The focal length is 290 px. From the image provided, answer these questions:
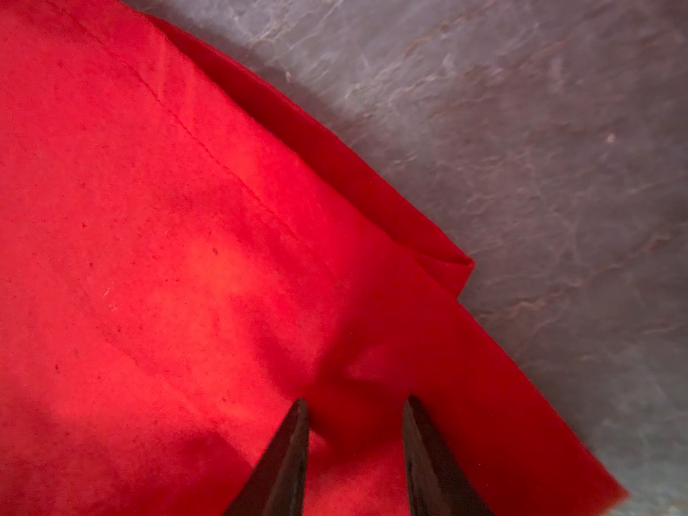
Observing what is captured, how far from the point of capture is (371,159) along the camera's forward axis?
0.104 metres

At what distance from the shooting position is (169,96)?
10.9 cm

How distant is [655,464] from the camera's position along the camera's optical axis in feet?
0.270

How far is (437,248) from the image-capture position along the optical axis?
0.096m

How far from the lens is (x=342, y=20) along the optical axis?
107 mm

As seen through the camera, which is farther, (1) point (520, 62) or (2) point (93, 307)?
(2) point (93, 307)

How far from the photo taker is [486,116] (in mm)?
94

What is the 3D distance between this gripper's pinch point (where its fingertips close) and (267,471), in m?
0.034

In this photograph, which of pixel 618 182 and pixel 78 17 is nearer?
pixel 618 182

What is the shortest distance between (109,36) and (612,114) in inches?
6.96

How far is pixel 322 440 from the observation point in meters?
0.106

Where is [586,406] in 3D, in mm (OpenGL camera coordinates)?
(74, -42, -87)

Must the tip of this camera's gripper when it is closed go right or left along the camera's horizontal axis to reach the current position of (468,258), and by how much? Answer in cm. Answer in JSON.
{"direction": "right", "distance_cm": 4.0}

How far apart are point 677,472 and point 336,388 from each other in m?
0.102

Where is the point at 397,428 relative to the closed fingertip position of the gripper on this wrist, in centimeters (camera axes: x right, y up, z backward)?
(1.7, -0.6, -0.4)

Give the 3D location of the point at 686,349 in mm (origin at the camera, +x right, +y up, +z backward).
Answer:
(98, -24, -80)

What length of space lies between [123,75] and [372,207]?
0.349 feet

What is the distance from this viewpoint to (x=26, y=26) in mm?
122

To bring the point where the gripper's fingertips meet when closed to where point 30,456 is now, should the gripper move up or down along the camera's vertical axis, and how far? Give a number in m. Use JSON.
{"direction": "down", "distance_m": 0.033}

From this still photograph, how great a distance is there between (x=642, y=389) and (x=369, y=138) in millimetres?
112

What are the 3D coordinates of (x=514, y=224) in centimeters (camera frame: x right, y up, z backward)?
(5.5, 1.0, -9.2)

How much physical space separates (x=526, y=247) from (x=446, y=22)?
76 mm

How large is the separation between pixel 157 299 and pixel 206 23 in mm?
105

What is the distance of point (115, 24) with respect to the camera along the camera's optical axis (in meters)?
0.110
